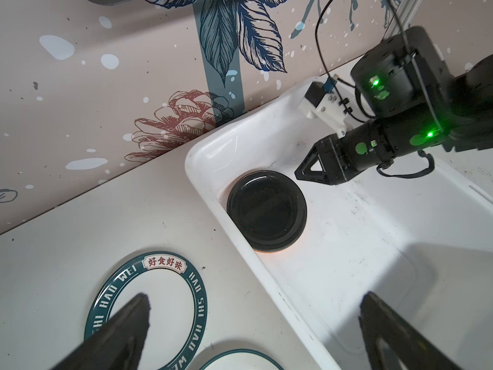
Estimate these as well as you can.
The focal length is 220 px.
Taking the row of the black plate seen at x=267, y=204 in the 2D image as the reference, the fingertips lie below it.
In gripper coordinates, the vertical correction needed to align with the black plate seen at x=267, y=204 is 144 mm down.
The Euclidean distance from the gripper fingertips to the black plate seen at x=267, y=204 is 327 mm.
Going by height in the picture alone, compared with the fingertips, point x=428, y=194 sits higher.
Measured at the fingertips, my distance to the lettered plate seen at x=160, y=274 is 341 mm.
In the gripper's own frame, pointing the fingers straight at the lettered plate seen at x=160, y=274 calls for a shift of 159 mm left and 220 mm down.
